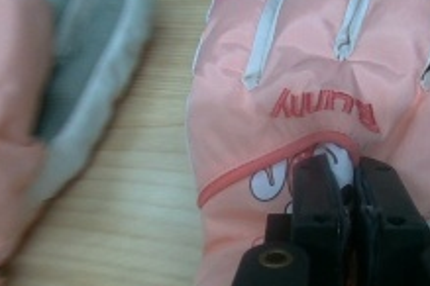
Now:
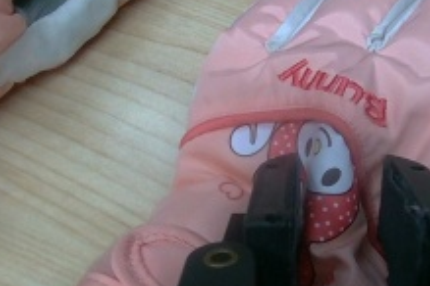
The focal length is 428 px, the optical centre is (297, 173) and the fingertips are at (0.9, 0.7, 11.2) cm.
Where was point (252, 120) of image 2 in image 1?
[265, 163]
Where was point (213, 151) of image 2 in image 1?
[237, 205]
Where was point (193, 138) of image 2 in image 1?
[211, 197]
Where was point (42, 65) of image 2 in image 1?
[65, 177]
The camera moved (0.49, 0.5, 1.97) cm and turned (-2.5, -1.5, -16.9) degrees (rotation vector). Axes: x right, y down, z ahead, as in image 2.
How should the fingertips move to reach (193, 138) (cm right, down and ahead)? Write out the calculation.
Same point in image 1: (211, 197)
Lens distortion: small
Corrected for the turn = (211, 197) rotated by (2.5, 1.5, 16.9) degrees = (222, 154)
Disparity in x = 222 - 193 = 29 px
Pixels from centre = 222 - 297 = -75 px
Depth = (focal length · move right - pixels from centre · move ahead) / disparity = (428 · 0.49 - (-75) · 1.97) / 29 = (209.72 - (-147.75)) / 29 = 357.47 / 29 = 12.3 cm
Right of the camera = (x - centre x) · depth / focal length = (193 - 297) · 12.3 / 428 = -3.0 cm
Down from the camera = (y - centre y) · depth / focal length = (138 - 173) · 12.3 / 428 = -1.0 cm
Offset = (right, down, depth) - fingertips = (-3.0, -1.0, 12.3) - (0.9, 0.7, 11.2) = (-3.9, -1.7, 1.1) cm
Between the fingers? no
